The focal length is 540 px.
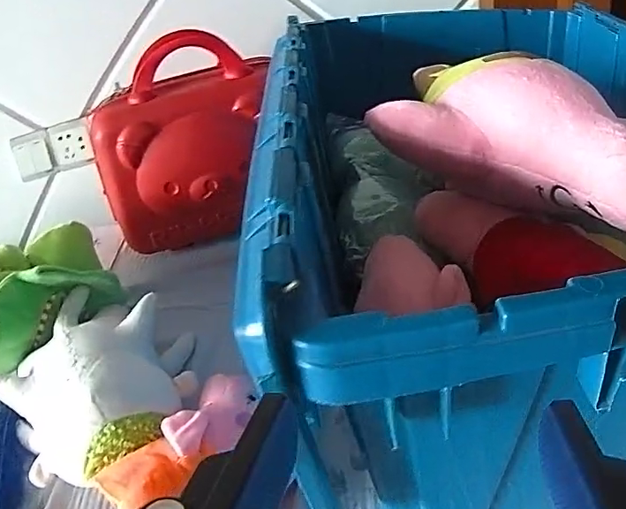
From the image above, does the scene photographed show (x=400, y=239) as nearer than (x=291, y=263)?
No

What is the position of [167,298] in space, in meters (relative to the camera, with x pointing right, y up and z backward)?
(-0.199, -0.057, -0.716)

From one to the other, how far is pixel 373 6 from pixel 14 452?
0.83 meters

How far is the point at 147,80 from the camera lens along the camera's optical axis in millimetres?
684

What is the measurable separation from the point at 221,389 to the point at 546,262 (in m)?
0.30

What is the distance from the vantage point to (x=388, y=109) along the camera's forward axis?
36.9 centimetres

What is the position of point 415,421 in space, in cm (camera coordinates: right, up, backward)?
(4.6, -7.8, -24.0)

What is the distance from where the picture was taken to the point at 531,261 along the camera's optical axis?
33.7cm

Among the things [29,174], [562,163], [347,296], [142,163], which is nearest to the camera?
[562,163]

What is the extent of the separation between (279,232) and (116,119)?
0.54 meters

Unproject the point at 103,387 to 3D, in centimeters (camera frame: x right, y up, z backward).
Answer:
(-18.9, -11.4, -44.8)

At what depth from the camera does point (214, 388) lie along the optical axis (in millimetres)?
476

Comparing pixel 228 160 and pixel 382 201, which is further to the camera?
pixel 228 160

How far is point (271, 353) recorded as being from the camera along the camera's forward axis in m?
0.19

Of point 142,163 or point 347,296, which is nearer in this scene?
point 347,296

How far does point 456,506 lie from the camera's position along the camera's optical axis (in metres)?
0.32

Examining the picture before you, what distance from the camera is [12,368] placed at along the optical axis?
566mm

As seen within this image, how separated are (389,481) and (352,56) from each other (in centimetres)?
54.7

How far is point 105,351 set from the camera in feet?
1.64

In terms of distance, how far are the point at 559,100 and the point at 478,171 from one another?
2.94 inches

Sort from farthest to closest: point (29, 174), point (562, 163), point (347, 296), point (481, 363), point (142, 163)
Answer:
point (29, 174), point (142, 163), point (347, 296), point (562, 163), point (481, 363)

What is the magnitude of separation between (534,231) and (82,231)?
54.0 cm

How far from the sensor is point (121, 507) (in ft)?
1.22
